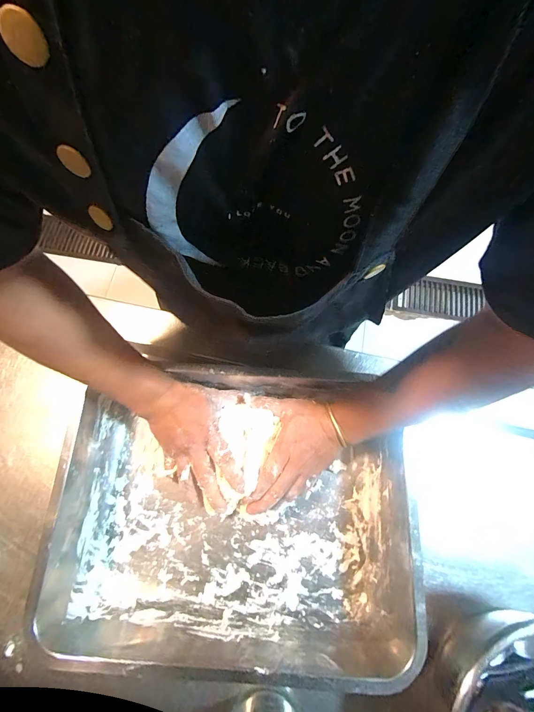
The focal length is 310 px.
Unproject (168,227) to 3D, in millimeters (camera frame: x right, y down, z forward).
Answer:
(-60, -79, 188)

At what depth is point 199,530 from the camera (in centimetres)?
44.6

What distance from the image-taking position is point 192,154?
0.149m

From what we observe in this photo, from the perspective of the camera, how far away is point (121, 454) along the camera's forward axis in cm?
46.6

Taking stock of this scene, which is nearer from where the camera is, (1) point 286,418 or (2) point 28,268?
(2) point 28,268

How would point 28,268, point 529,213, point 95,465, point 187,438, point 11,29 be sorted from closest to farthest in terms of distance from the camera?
point 11,29 → point 529,213 → point 28,268 → point 187,438 → point 95,465

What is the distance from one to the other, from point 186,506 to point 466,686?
14.61 inches

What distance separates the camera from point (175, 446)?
39.6 cm

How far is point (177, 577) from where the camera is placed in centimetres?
42.5

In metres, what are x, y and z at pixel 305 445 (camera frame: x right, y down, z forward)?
(0.050, 0.116, 0.399)

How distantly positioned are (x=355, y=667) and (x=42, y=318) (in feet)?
1.862

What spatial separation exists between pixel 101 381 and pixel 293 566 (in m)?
0.359

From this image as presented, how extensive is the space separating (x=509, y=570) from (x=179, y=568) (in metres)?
0.477

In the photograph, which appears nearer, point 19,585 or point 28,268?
point 28,268

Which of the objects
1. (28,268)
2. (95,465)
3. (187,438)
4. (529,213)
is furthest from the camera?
(95,465)

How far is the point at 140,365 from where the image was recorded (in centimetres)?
37.8

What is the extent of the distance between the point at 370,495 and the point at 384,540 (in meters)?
0.058

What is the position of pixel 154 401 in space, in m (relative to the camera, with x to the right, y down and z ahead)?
(-0.143, 0.058, 0.389)

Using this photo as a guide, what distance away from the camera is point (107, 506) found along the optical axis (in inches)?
17.56

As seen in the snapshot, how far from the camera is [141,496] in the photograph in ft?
1.498

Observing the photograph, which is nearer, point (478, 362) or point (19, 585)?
point (478, 362)

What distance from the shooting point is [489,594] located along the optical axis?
0.423 metres

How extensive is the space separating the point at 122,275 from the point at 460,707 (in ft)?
5.409
